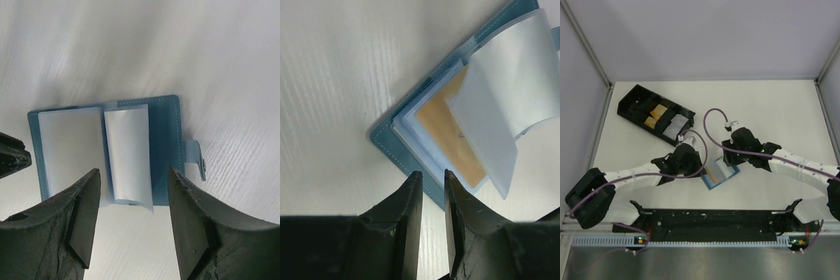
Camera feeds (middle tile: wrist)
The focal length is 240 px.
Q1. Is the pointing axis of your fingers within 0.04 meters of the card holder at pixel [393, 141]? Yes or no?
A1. Yes

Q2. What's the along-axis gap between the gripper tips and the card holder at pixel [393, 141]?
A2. 0.022 meters

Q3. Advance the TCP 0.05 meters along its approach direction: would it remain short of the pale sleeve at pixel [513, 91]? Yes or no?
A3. Yes

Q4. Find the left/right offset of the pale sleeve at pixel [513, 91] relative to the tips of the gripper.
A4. 0.064 meters right

